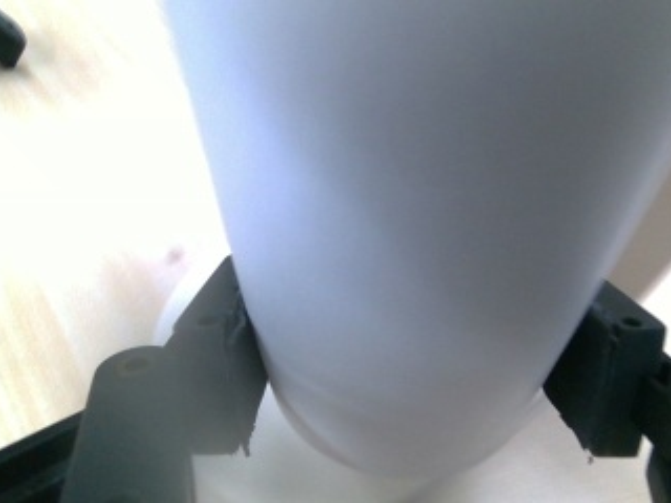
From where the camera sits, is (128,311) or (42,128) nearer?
(128,311)

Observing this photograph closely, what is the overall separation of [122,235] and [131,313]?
4.3 centimetres

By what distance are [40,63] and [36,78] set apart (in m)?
0.017

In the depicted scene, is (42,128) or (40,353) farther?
(42,128)

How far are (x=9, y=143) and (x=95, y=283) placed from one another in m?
0.107

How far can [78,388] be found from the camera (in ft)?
0.490

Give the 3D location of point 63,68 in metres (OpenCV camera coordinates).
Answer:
(-0.163, -0.111, 0.280)

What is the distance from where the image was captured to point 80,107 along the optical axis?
10.09 inches

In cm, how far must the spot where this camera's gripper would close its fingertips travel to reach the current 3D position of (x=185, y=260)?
10.4

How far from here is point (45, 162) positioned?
0.223 metres

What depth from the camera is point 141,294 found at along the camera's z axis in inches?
6.91

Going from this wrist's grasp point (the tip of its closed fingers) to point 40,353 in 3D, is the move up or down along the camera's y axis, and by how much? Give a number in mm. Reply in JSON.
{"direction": "down", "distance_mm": 28}

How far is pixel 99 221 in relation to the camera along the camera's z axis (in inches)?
7.92

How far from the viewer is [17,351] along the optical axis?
15.7 centimetres

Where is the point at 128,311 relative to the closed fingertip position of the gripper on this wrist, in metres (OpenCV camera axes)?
(-0.090, 0.016, 0.059)

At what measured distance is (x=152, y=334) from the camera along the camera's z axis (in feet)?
0.530

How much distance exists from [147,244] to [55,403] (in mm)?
71

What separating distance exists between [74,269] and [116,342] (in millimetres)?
42

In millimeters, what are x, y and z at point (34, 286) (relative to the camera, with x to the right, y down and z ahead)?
(-113, 13, 176)

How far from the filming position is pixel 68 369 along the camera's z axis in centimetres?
15.4

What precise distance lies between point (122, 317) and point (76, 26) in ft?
0.819

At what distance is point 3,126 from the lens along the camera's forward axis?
238mm

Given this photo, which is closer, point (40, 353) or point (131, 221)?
point (40, 353)

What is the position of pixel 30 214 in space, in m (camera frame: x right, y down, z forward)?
(-0.130, -0.016, 0.200)
